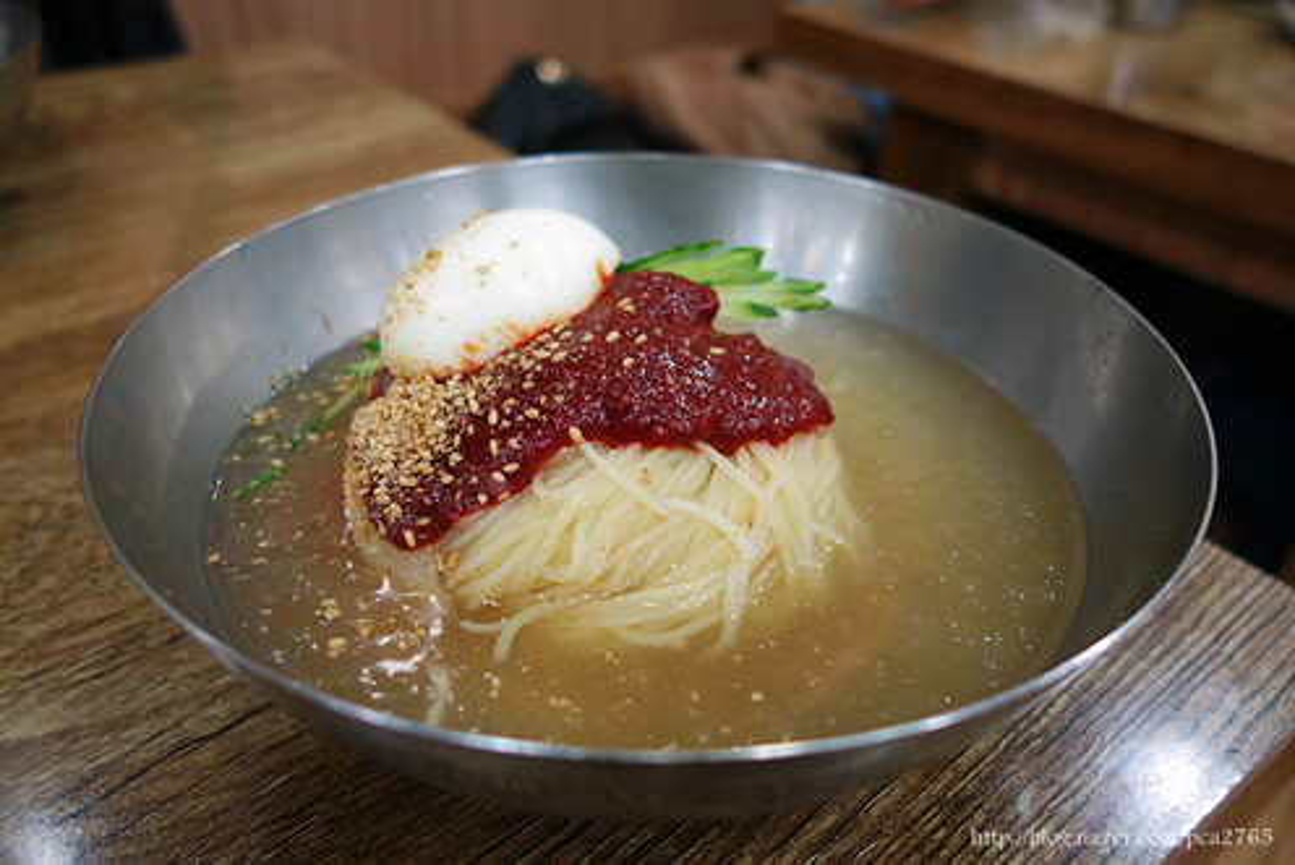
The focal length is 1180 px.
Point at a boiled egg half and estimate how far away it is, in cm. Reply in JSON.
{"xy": [492, 288], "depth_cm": 23.8}
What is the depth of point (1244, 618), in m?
0.22
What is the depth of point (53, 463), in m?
0.25
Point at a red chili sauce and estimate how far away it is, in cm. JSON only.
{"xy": [599, 398], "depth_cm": 22.5}
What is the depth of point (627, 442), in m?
0.23
